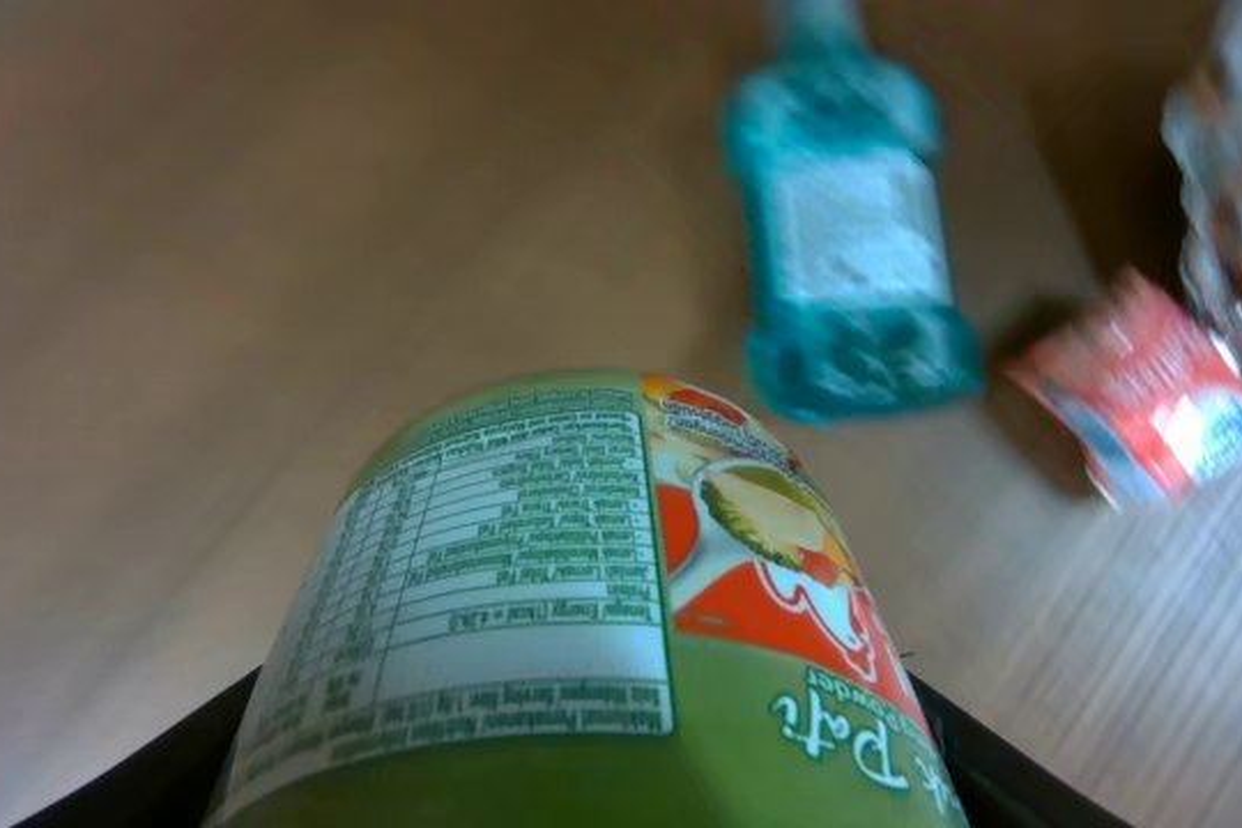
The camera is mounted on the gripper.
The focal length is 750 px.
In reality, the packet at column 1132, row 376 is 5.7 centimetres wide.
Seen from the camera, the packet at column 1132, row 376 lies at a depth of 26.8 centimetres.
